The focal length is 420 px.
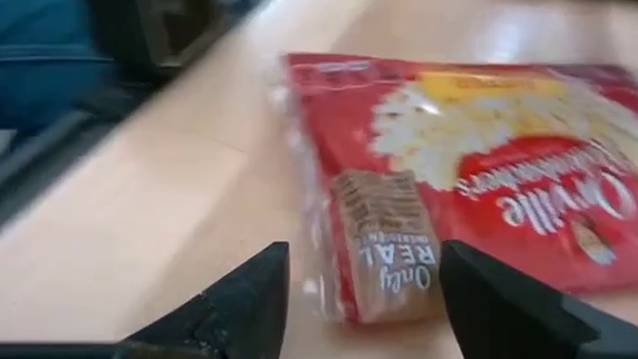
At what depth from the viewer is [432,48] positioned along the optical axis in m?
0.201

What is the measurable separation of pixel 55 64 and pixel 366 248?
402 mm

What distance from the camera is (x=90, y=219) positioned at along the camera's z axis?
0.369 ft

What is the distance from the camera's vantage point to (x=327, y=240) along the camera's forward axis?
0.110 m

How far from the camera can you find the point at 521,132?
14.4cm

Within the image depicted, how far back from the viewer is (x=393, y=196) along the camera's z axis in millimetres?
117

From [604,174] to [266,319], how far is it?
0.404 feet

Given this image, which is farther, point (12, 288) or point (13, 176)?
point (13, 176)

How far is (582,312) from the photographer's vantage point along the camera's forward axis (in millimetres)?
66

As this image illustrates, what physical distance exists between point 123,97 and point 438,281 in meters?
0.118

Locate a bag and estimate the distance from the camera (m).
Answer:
(492, 183), 0.126 m

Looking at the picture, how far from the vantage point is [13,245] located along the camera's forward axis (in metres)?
0.104

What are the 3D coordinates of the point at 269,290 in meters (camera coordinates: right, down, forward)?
(-0.010, 0.021, 0.080)

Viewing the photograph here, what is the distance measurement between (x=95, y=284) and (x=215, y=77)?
0.090 meters

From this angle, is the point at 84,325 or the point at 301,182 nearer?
the point at 84,325

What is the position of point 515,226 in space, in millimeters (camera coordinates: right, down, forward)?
(55, 13, 117)

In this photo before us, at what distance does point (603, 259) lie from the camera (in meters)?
0.116

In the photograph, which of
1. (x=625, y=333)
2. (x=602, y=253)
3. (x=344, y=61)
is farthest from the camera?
(x=344, y=61)
